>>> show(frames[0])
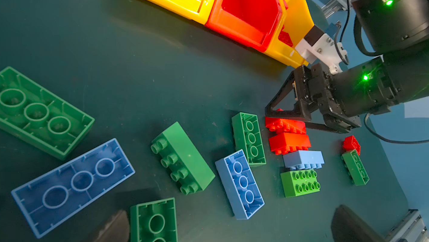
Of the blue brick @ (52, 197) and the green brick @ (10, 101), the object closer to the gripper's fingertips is the blue brick.
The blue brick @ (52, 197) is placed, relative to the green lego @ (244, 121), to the left in this shot.
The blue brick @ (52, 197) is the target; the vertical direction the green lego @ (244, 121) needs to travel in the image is down.
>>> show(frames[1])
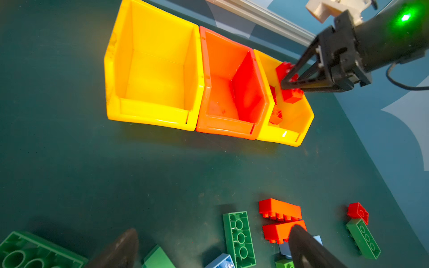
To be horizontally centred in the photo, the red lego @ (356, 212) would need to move left.
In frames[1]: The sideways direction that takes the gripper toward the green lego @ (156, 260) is left.
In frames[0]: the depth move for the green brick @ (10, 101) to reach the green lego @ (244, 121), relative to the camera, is farther
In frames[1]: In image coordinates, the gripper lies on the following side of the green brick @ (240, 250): left.
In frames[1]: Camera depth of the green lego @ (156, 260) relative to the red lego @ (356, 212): closer.
